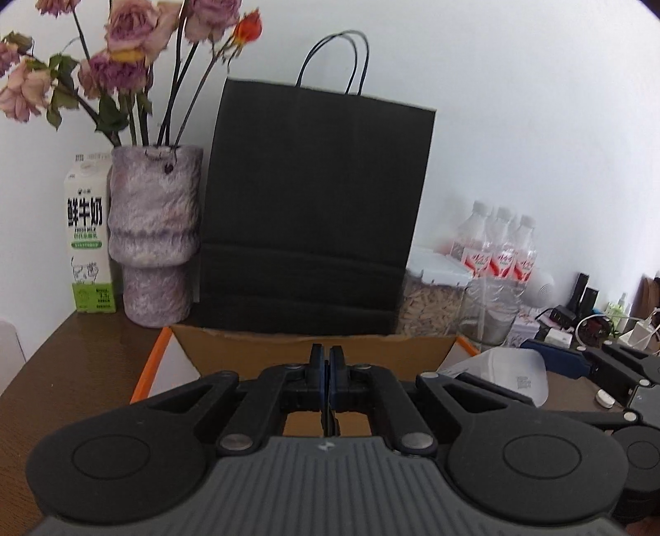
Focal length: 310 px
1. Where along the depth axis is point (255, 376), counting from the camera? No need to be exact.
312 mm
2. Distance of point (487, 74) relative to point (413, 160)? No need to be exact.
294 mm
3. What depth would a depth sensor at the camera report for point (263, 137)? No need to be exact.
319 mm
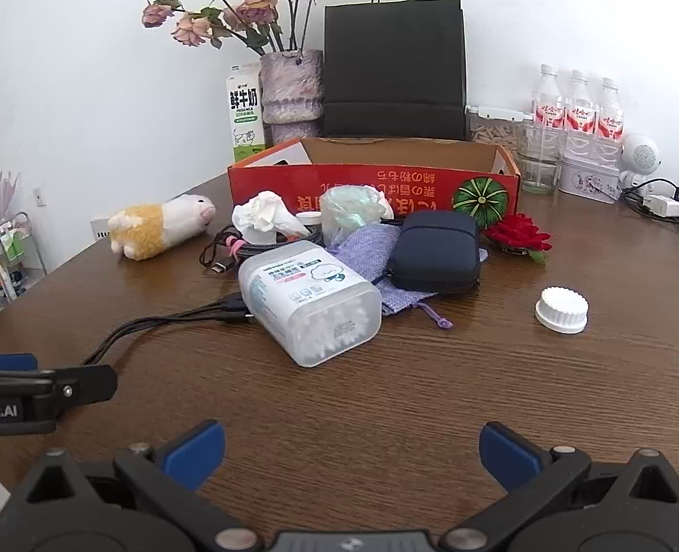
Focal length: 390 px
4. Where along the depth axis is point (416, 150), counting from the camera? No need to be exact.
592 mm
5. Distance of point (130, 284) relative to point (553, 245)? No need to be exact.
445 mm
6. What depth would a depth sensor at the camera report for point (125, 41)? No need to be exact.
869 mm
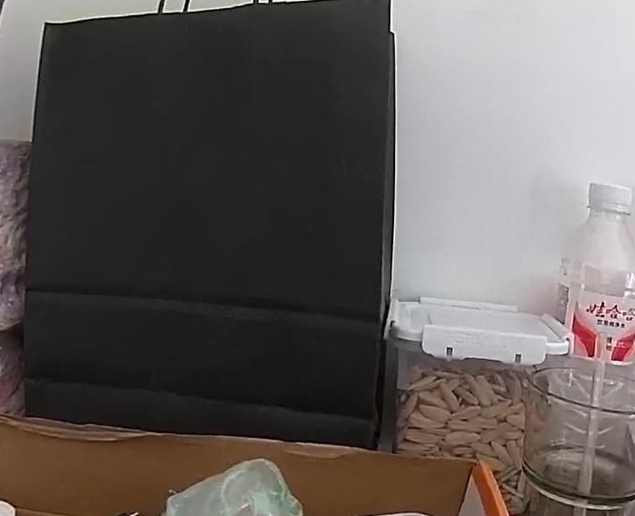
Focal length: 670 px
7. Where along the depth axis is point (455, 307), counting from the camera? No need to be exact.
485 mm
8. Distance of point (478, 103) relative to point (514, 484)? No need to be exact.
281 mm
9. What depth would a depth sensor at the camera report for point (291, 93)? No need to be exact.
411 mm
